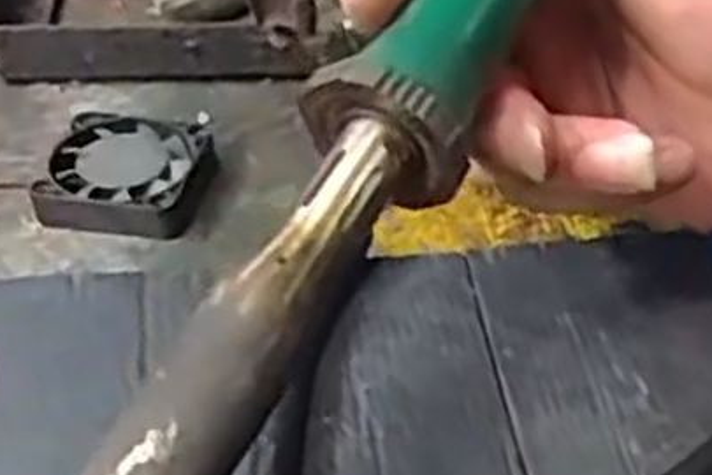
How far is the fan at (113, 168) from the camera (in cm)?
34.2
